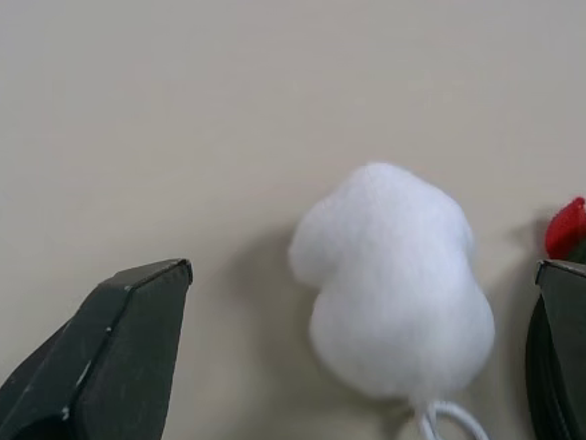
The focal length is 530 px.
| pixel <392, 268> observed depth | 0.132m |
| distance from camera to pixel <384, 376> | 0.135m |
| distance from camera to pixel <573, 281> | 0.089m |
